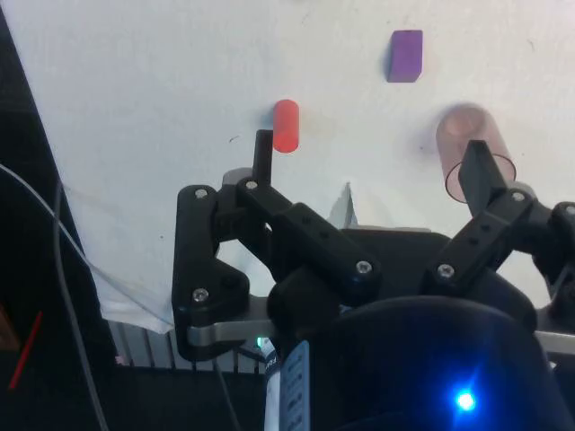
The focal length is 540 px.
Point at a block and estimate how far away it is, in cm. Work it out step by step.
Position in the image: (406, 63)
Edges: (404, 81), (406, 30)
Size in the image = sqrt((406 - 404)^2 + (81 - 30)^2) = 51 px
Physical size: about 4.9 cm
Distance = focal length * physical size / size in the image = 540 * 4.9 / 51 = 51.9 cm
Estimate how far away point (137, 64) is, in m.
0.585
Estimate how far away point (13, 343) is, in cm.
175.1
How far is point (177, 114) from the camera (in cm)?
62.8
